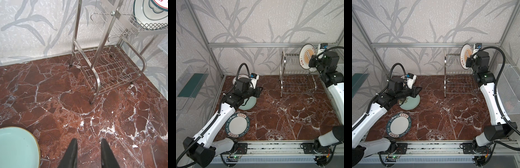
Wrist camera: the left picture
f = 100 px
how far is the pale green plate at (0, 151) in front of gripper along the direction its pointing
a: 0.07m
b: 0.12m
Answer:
b
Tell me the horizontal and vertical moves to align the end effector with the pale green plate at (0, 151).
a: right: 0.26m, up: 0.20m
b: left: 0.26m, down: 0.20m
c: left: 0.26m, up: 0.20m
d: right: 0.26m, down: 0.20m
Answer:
b
